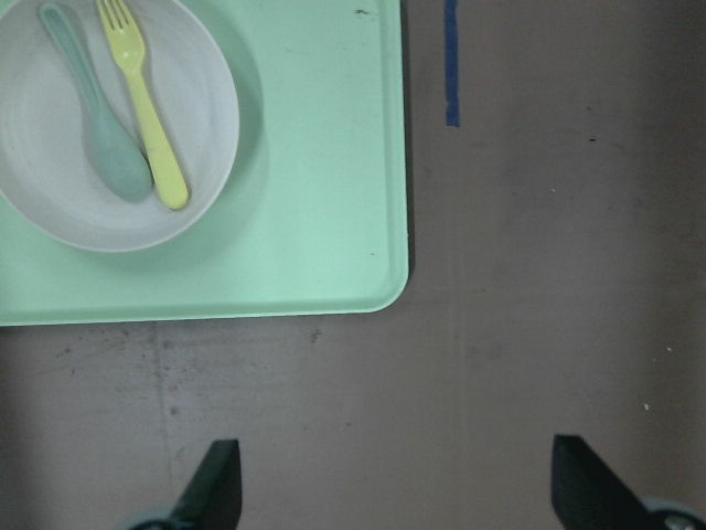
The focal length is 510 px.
Estimate how far the fork @ column 124, row 33 sits to the left or right of the gripper tips. I need it in centimeters. Number only. Positive means right.

-18.6

Determine whether the plate @ column 50, row 181 is within 50cm of the end-effector fingertips.

Yes.

How much approach distance remains between the fingertips and the fork @ column 124, row 33? I need it in centimeters. Number only.

23.9

